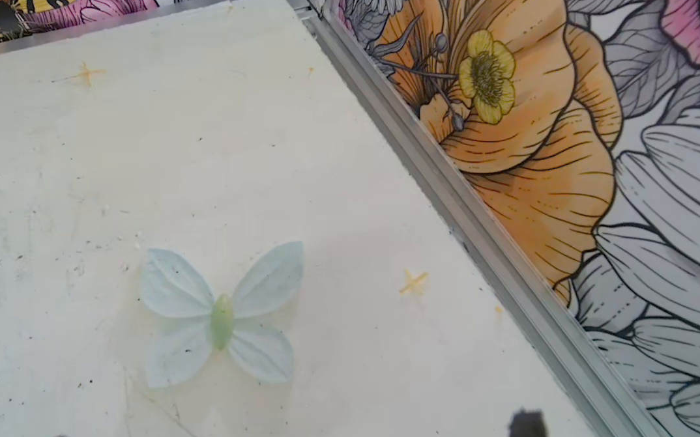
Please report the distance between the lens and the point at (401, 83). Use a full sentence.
Looking through the camera, the point at (401, 83) is about 16.7 inches away.
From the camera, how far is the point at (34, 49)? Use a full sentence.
The picture puts the point at (34, 49) at a depth of 13.3 inches.
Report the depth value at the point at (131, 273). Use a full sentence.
The camera is separated from the point at (131, 273) by 10.1 inches.
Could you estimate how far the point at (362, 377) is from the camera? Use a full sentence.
The distance between the lens and the point at (362, 377) is 9.9 inches.
